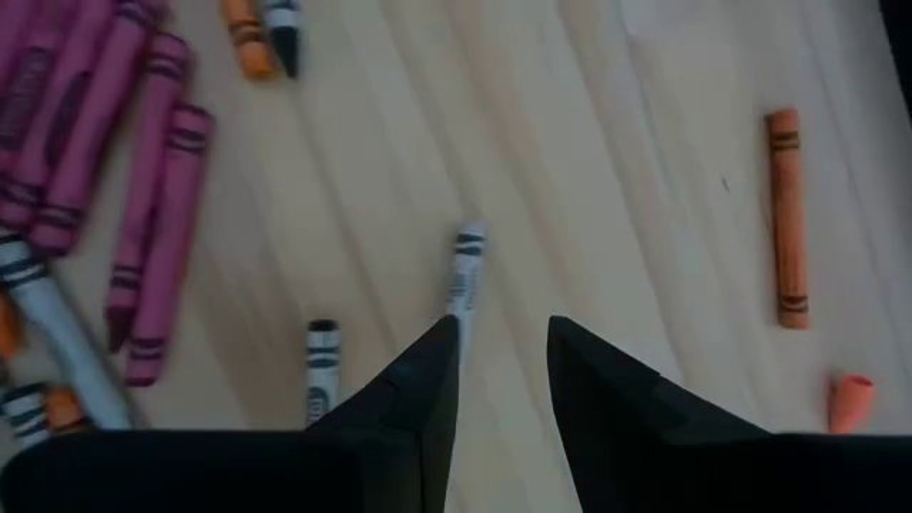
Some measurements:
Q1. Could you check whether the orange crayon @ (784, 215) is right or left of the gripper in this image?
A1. right

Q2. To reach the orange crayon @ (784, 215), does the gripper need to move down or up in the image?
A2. up

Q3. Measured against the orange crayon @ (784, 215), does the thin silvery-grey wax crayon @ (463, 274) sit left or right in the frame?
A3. left

